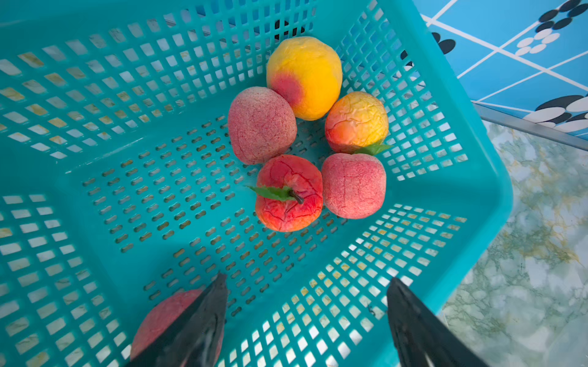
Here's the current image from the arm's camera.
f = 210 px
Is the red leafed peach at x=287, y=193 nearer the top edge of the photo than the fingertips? Yes.
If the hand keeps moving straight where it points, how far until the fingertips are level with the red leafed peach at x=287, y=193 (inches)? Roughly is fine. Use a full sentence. Projected onto the approach axis, the distance from the fingertips to the red leafed peach at x=287, y=193 comes to 3 in.
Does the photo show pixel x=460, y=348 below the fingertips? Yes.
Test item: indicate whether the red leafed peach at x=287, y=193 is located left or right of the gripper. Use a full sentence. The red leafed peach at x=287, y=193 is positioned to the gripper's left.
